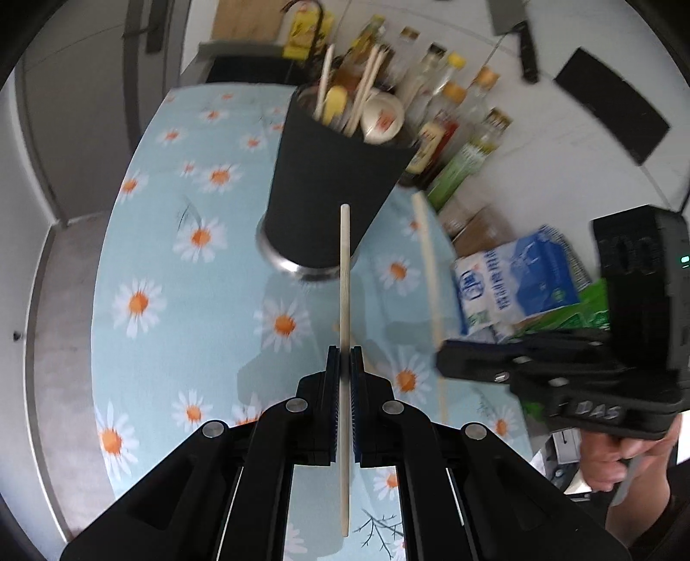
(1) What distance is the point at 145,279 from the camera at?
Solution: ~21.0 cm.
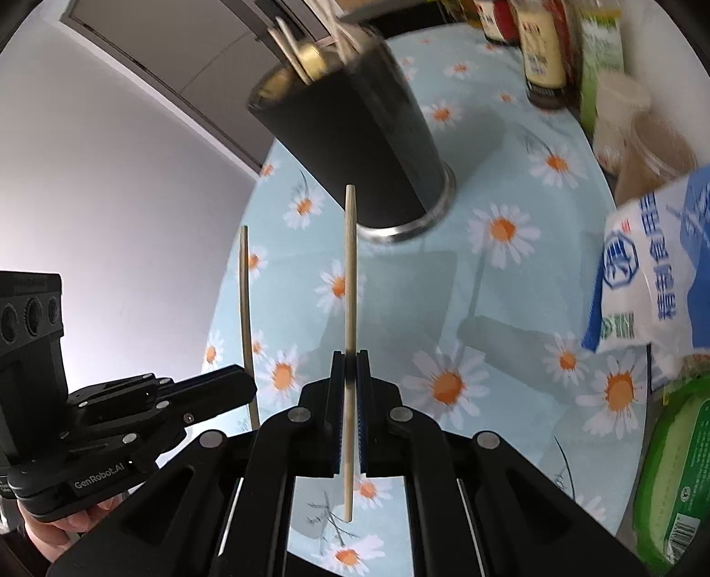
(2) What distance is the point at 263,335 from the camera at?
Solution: ~29.2 cm.
